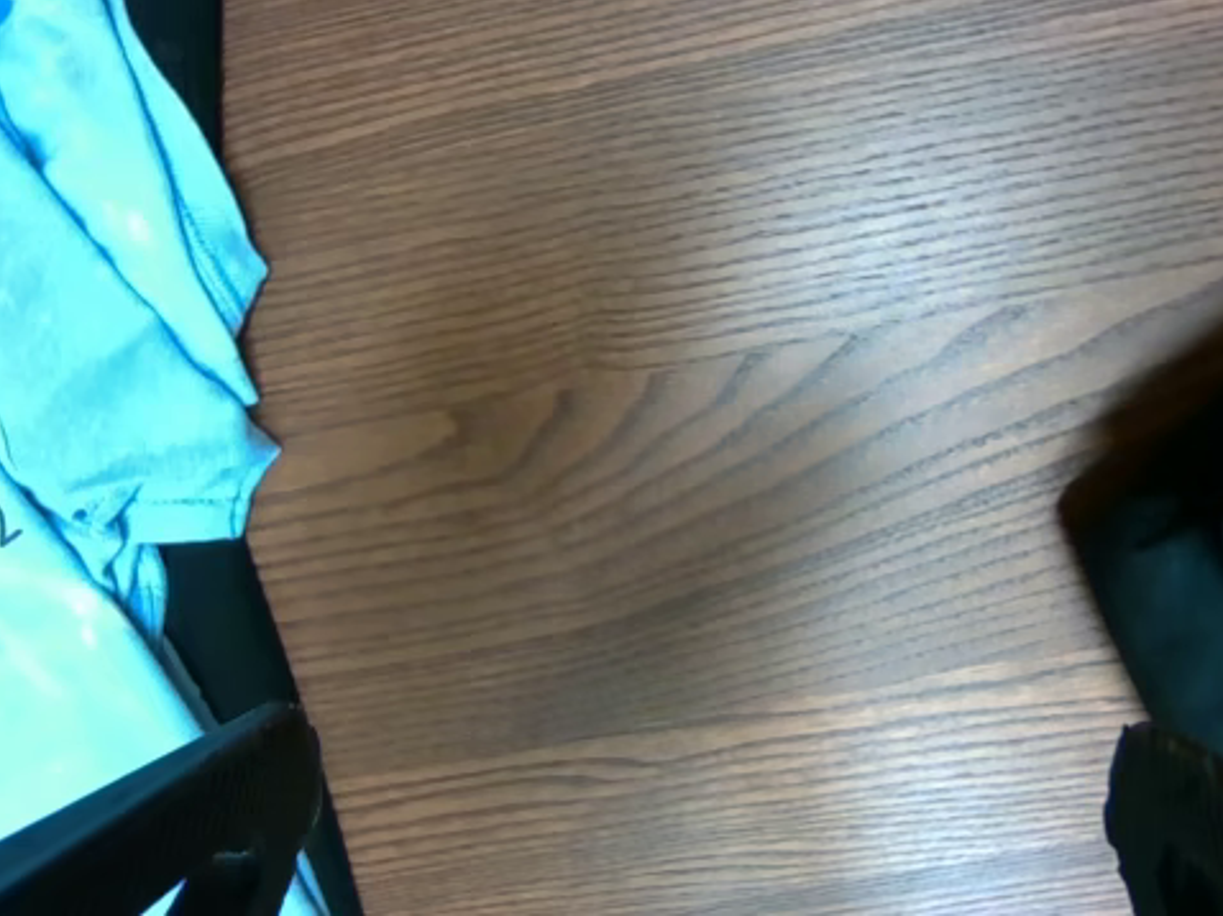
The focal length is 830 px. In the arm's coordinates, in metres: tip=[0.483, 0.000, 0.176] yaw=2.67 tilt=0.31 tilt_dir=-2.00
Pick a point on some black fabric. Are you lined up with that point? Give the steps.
Black fabric: at (218, 617)
Going straight down, the gripper lands at: (725, 479)
Error right in the image ≈ -0.169 m
Error up in the image ≈ -0.049 m
Image right, in the arm's axes = (cos(yaw), sin(yaw)) = (cos(2.67), sin(2.67)) = (-0.891, 0.454)
Image up, in the arm's axes = (-sin(yaw), cos(yaw)) = (-0.454, -0.891)
Move = error right × image right + error up × image up = -0.169 × (-0.891, 0.454) + (-0.049) × (-0.454, -0.891) = (0.173, -0.033) m
Target = tip + move = (0.483, 0.000) + (0.173, -0.033) = (0.656, -0.033) m
Length of the move = √(0.173² + (-0.033)²) = 0.176 m
Lined up (within 0.02 m)? 0.176 ≥ 0.02, so no
